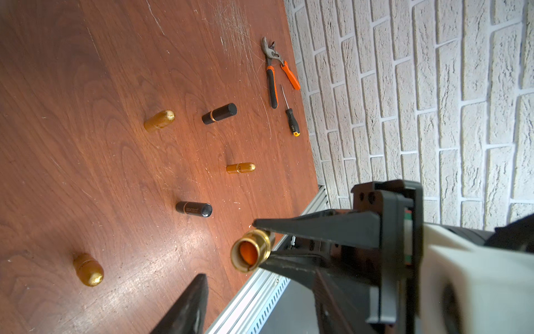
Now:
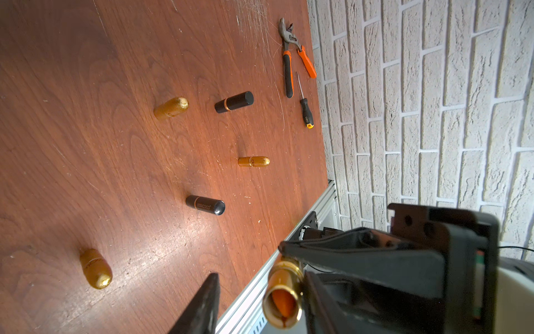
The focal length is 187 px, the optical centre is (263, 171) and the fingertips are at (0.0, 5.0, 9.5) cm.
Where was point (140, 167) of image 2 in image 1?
[131, 175]
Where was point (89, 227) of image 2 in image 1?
[82, 232]
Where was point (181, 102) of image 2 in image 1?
[168, 114]
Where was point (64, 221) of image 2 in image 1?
[58, 227]
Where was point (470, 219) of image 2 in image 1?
[400, 186]
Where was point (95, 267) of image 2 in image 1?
[88, 267]
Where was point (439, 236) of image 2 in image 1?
[377, 201]
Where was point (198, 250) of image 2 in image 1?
[189, 254]
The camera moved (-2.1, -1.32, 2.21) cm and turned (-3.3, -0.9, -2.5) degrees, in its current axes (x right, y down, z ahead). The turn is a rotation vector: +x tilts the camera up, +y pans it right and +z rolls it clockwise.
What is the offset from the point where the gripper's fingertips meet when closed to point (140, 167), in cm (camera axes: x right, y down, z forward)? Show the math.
In image 1: (131, 175)
Lens distortion: small
Corrected for the turn = (131, 175) rotated by (3.3, 0.9, 2.5) degrees = (135, 159)
Shift in y = 159 - 167 = -8 px, too small to triangulate
Depth by eye ≈ 25.6 cm
Right of the camera = (x - centre x) · depth / focal length = (140 - 263) · 25.6 / 187 = -16.8 cm
Down from the camera = (y - centre y) · depth / focal length = (167 - 171) · 25.6 / 187 = -0.5 cm
Offset = (right, down, depth) - fingertips = (-16.8, -0.5, 25.6) - (0.0, 5.0, 9.5) = (-16.8, -5.5, 16.1) cm
Between the fingers? no
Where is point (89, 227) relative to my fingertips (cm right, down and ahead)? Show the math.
In image 1: (82, 232)
Lens distortion: small
Corrected for the turn = (82, 232) rotated by (3.3, 0.9, 2.5) degrees = (88, 212)
Shift in y = 212 - 227 = -15 px
Pixels from centre = 212 - 171 = 41 px
Depth = (focal length · move down - pixels from centre · move ahead) / shift = (187 · (-1.32) - 41 · 2.21) / (-15) = (-246.84 - 90.61) / (-15) = -337.45 / (-15) = 22.5 cm
Right of the camera ≈ -20.9 cm
Down from the camera ≈ 6.2 cm
Offset = (right, down, depth) - fingertips = (-20.9, 6.2, 22.5) - (0.0, 5.0, 9.5) = (-20.9, 1.2, 13.0) cm
Between the fingers? no
